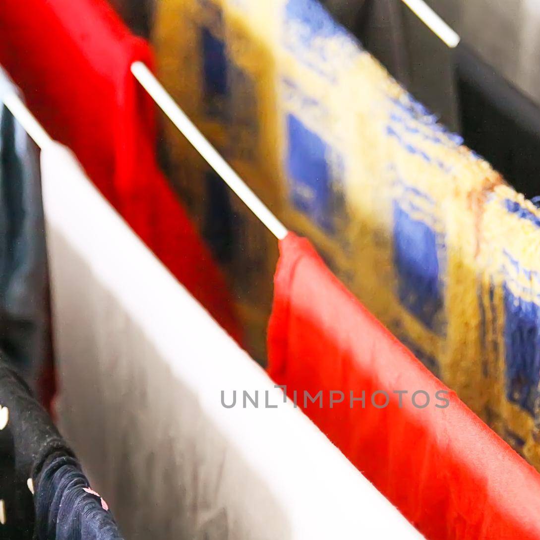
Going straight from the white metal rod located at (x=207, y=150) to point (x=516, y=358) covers 4 inches.
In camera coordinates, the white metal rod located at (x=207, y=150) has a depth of 17 inches.
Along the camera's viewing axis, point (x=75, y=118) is 20 inches out.
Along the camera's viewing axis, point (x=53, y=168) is 17 inches out.
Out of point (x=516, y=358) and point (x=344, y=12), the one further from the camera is point (x=344, y=12).
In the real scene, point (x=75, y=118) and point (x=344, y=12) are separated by 4 inches, point to point.
